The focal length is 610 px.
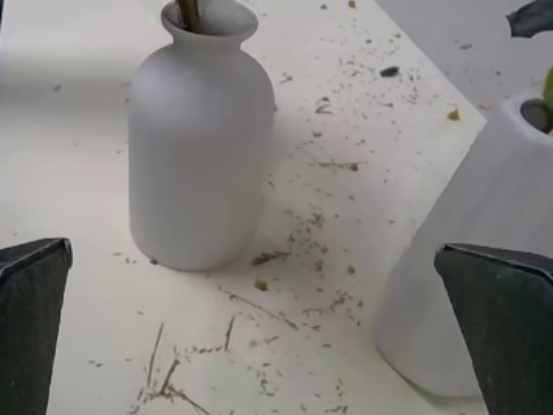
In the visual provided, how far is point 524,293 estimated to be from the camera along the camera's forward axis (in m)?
0.085

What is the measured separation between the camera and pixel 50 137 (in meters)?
0.416

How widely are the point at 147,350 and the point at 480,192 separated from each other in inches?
6.84

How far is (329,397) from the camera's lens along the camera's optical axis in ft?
1.014

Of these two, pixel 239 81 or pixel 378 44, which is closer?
pixel 239 81

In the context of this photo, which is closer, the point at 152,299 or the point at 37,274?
the point at 37,274

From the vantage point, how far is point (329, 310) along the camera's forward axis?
0.350 meters

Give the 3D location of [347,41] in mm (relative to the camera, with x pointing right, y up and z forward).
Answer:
(69, 164, 610)

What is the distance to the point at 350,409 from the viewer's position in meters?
0.306

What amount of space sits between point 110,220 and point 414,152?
24.1 cm

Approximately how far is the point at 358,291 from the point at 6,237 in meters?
0.207

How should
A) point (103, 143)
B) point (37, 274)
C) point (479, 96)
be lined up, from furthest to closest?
point (479, 96) > point (103, 143) > point (37, 274)

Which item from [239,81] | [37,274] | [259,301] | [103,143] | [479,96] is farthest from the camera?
[479,96]

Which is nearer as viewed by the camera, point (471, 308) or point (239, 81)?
point (471, 308)

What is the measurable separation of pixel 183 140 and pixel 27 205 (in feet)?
0.450

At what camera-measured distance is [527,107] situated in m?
0.258

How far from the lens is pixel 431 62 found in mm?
606

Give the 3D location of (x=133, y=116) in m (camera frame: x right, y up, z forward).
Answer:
(-0.072, 0.046, 0.303)

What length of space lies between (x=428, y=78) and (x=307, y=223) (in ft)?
0.826

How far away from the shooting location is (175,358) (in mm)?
306

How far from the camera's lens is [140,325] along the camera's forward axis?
31.6 cm

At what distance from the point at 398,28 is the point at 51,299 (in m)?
0.621

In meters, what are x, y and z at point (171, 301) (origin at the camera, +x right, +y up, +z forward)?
(-0.058, -0.051, 0.332)
